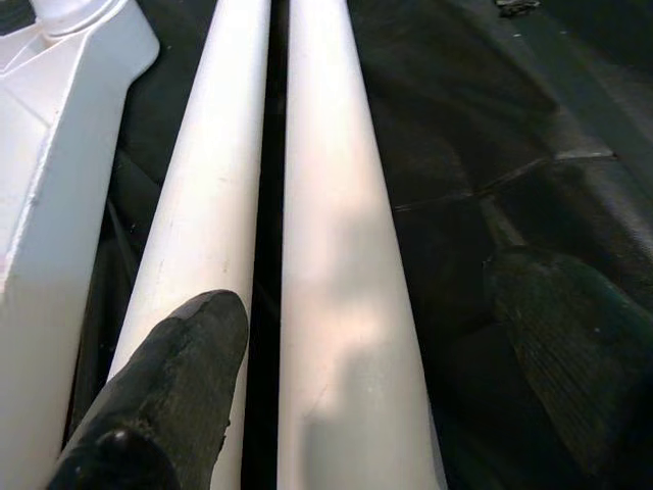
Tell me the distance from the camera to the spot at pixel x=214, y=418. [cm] 7.4cm
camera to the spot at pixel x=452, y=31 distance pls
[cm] 25.0cm
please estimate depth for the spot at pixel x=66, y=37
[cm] 25.2cm
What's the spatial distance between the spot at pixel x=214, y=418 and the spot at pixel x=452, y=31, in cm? 25.6cm
